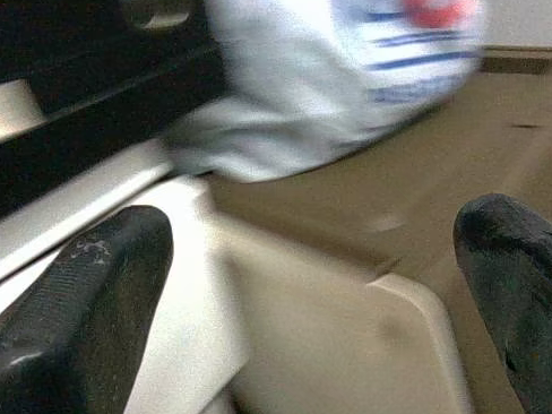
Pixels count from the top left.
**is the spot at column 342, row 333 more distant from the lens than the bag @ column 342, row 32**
no

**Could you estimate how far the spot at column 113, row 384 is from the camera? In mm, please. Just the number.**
72

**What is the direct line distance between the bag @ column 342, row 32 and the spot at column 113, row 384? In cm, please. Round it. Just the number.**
28

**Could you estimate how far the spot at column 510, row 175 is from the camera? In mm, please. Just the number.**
265

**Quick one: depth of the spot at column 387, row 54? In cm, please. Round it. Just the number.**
32

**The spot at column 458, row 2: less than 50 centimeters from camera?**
yes

